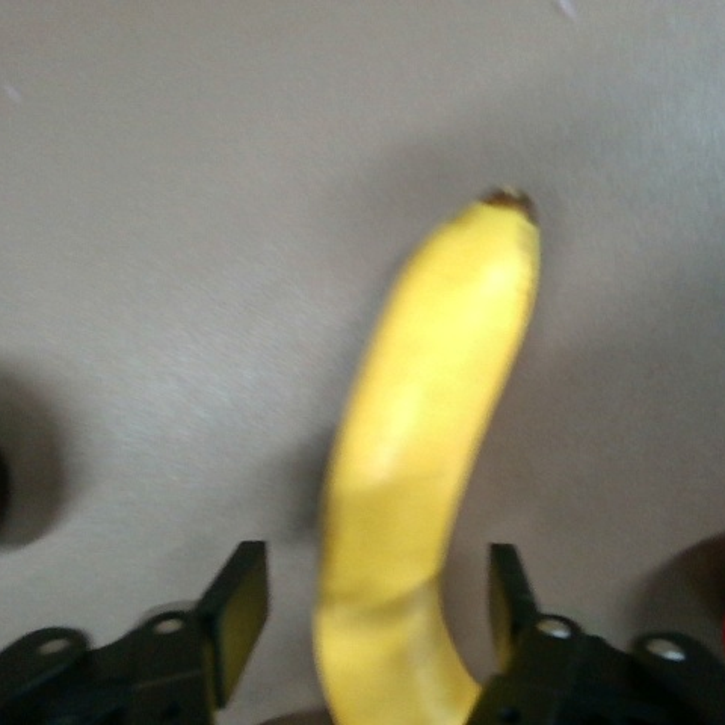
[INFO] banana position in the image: (431, 437)
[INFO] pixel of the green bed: not visible
